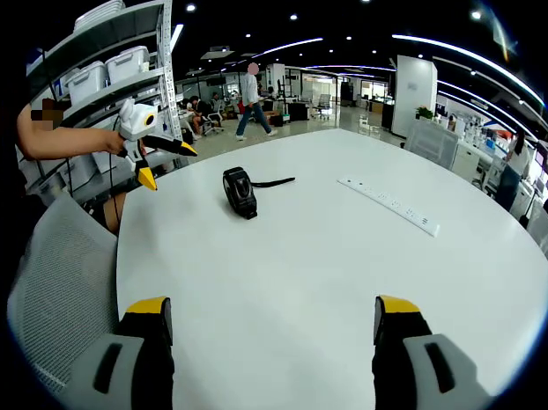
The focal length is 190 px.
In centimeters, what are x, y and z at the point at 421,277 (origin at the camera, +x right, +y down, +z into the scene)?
(24.6, 11.8, 21.9)

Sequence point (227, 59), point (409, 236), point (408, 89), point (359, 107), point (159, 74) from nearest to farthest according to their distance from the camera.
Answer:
point (409, 236) → point (159, 74) → point (408, 89) → point (227, 59) → point (359, 107)

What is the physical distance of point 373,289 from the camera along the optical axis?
222mm

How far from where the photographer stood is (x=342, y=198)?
1.358 feet

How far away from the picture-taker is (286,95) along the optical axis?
5.131 meters

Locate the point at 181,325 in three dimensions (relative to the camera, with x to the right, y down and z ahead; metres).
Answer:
(-0.125, 0.162, 0.189)

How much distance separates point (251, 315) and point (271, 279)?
0.063 metres

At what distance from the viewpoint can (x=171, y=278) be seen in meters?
0.255

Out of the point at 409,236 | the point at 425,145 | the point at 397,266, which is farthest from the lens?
the point at 425,145

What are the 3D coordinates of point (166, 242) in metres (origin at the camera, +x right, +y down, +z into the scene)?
(-0.217, 0.074, 0.324)

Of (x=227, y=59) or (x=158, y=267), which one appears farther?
(x=227, y=59)

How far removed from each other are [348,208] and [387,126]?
18.942ft

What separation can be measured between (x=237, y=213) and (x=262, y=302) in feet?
0.677

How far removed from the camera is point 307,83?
5.018m

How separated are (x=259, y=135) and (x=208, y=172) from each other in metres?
3.436

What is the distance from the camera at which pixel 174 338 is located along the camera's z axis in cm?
17.3

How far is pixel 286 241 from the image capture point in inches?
12.46

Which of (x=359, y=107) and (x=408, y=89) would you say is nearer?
(x=408, y=89)

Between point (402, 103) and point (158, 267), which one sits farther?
point (402, 103)

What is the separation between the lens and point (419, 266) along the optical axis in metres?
0.237

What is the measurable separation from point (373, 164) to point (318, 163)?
204mm

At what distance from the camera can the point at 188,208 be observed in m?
0.419

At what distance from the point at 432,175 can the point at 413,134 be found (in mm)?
950
